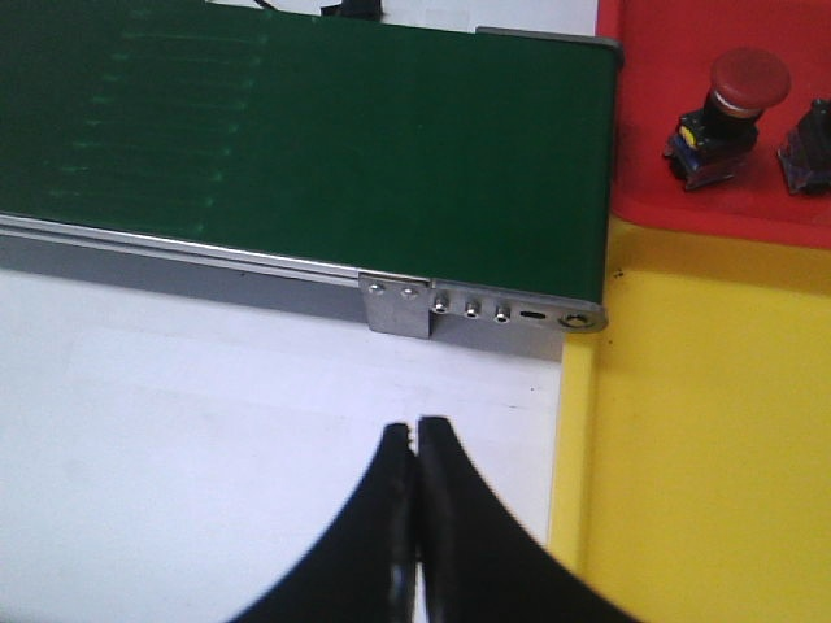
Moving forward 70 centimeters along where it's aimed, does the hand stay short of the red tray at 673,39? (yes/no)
No.
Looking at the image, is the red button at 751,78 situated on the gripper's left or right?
Right.
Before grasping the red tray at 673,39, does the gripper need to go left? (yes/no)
No.
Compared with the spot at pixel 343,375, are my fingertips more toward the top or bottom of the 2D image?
The fingertips are nearer the bottom of the 2D image than the spot at pixel 343,375.
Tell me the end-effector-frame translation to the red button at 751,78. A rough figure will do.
In the end effector's own frame, reaching the red button at 751,78 takes a move of 16 centimeters to the right, 6 centimeters up and 23 centimeters forward.
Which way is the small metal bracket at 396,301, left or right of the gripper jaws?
Left.
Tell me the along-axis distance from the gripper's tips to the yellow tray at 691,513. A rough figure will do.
15 centimeters.
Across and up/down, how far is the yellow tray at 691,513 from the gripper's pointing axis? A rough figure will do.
Aligning the claw with the yellow tray at 691,513 in the end effector's frame takes 13 centimeters to the right and 13 centimeters down.
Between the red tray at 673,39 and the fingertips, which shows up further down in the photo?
In the photo, the fingertips appear further down.
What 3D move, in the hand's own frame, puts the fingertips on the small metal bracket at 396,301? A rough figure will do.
1 centimeter to the left, 4 centimeters down, 19 centimeters forward.
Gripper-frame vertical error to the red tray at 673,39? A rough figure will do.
The up/down move of the end effector in its own frame that lines it up with the red tray at 673,39 is 8 centimeters up.
